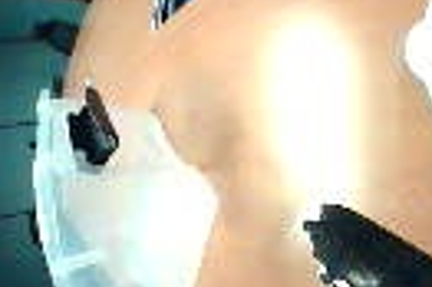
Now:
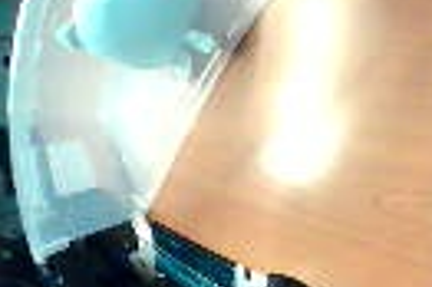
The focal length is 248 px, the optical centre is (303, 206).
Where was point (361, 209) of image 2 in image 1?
out of view
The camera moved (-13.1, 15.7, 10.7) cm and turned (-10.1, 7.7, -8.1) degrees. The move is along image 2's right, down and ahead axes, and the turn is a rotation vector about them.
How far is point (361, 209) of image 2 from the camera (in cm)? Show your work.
Match in image 1: out of view, so can't triangulate
Depth: about 18.5 cm
